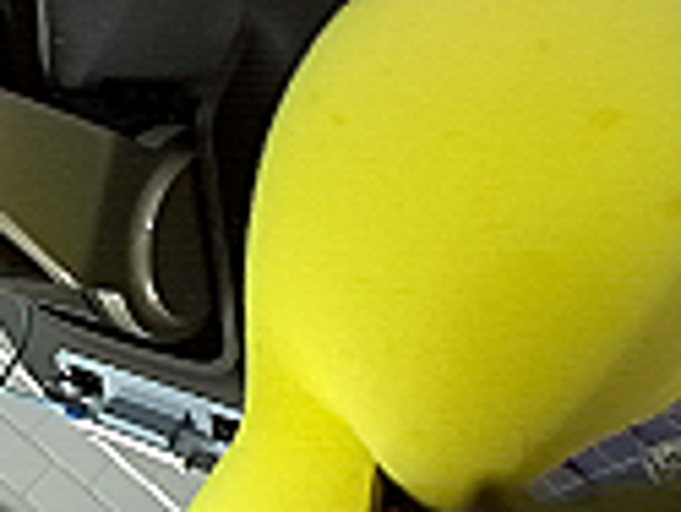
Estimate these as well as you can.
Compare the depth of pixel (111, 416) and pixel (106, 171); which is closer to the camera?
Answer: Pixel (106, 171).
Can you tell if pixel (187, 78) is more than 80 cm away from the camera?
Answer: No.
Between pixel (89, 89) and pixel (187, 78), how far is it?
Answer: 9.1 cm.
